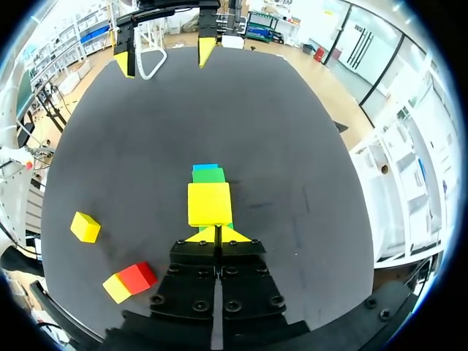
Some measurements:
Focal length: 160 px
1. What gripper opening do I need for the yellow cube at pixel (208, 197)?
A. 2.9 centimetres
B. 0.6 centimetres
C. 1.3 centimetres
A
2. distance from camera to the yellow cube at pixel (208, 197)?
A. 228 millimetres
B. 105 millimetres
B
